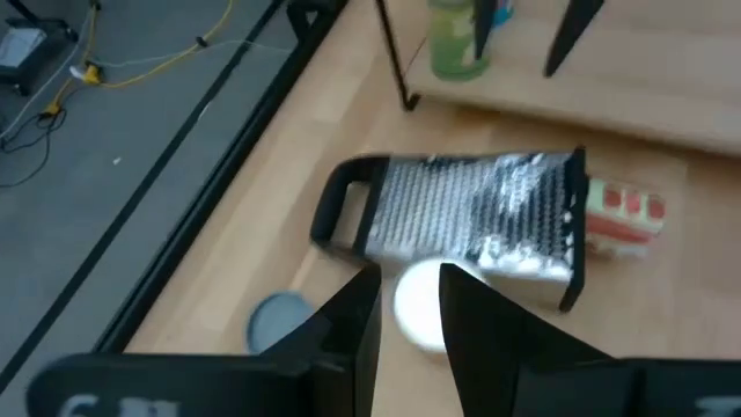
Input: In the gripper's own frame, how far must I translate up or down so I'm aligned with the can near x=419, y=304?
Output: 9.4 cm down.
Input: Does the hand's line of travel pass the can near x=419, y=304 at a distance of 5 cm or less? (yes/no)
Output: No.
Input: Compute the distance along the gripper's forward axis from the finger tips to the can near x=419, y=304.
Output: 12.8 cm.
